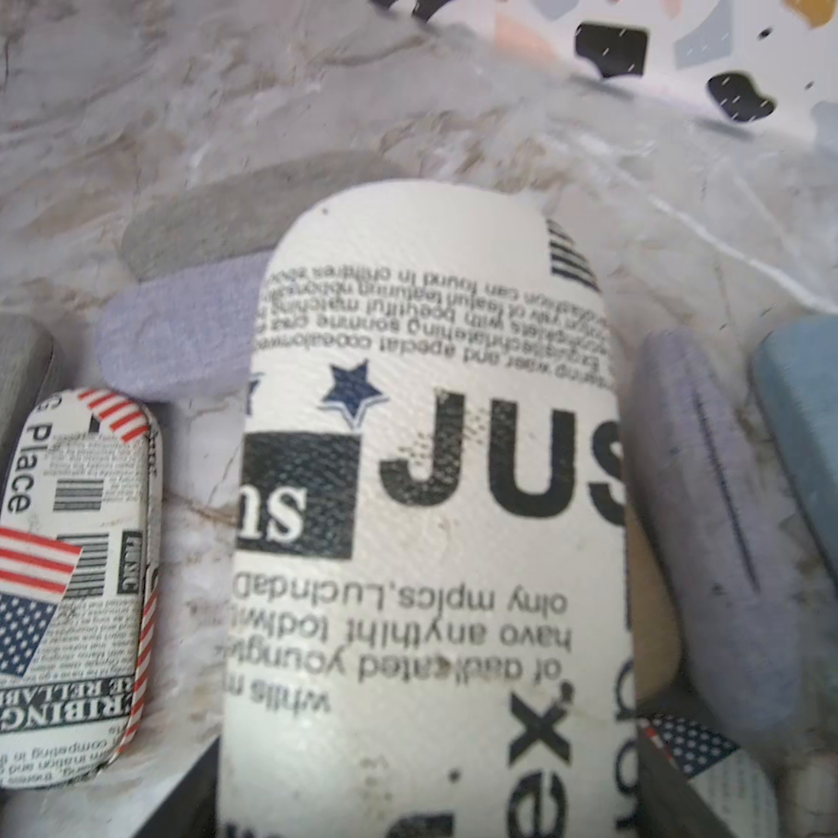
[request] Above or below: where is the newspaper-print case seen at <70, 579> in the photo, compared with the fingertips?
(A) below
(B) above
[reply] (B)
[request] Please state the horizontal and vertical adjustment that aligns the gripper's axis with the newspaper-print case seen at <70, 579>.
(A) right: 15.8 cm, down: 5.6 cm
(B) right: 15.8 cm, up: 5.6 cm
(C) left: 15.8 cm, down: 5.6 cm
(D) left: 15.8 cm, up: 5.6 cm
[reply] (C)
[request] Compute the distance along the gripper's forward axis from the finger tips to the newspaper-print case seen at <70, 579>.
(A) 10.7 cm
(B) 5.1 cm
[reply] (A)
